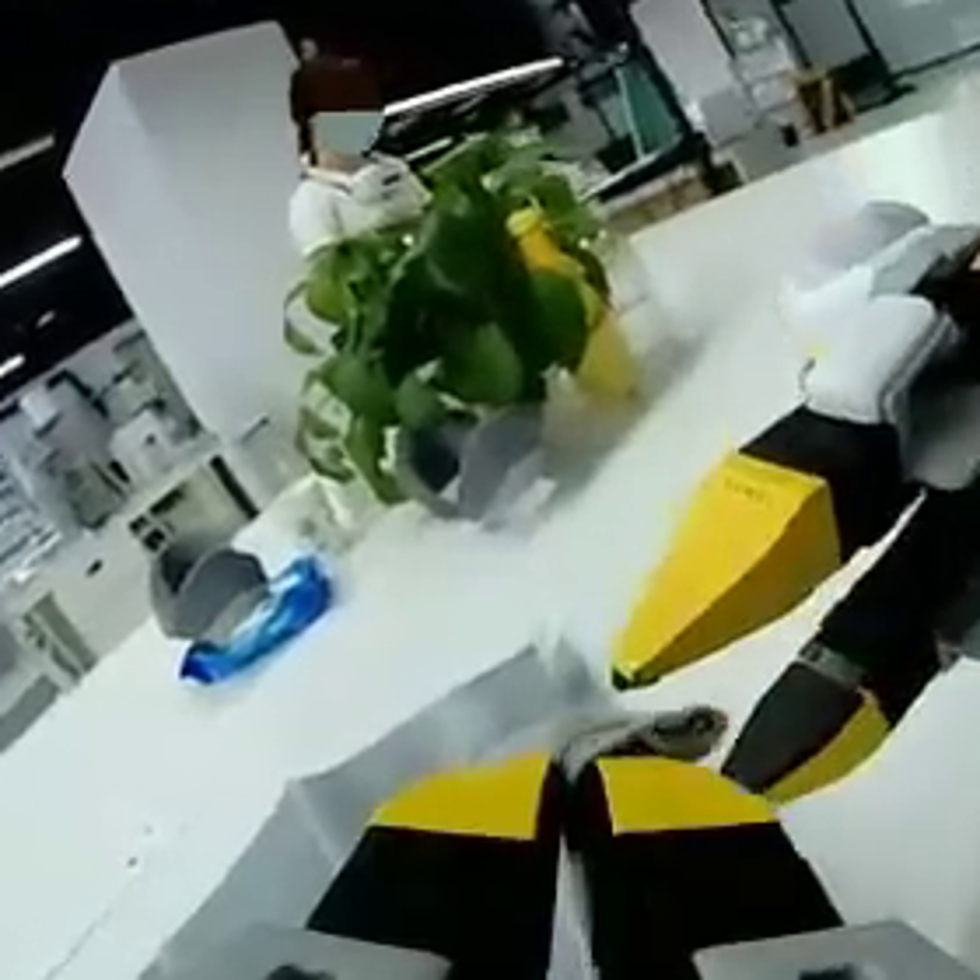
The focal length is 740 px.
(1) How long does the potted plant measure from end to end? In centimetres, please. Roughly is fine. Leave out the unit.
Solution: 38
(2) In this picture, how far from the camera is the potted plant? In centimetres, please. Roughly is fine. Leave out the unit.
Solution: 64
